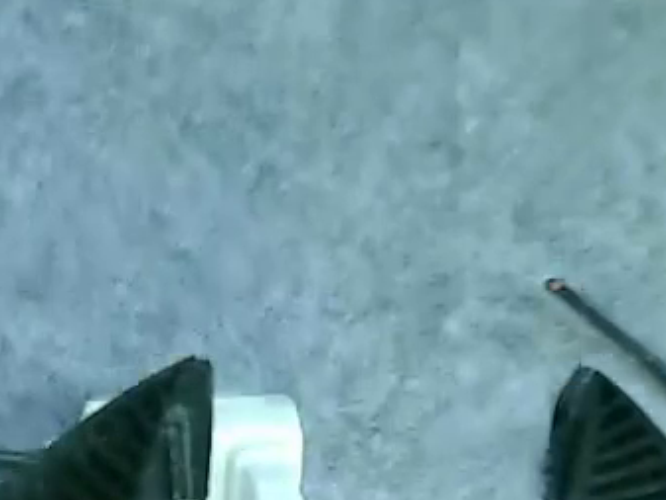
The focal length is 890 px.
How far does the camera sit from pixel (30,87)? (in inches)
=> Looks like 7 inches.
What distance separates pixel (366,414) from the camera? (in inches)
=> Somewhere near 8 inches.
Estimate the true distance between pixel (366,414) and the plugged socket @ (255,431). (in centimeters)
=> They're about 3 centimeters apart.
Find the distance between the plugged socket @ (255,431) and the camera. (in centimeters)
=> Looks like 19 centimeters.
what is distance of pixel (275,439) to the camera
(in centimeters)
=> About 19 centimeters from the camera.
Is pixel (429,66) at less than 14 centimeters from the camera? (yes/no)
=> no
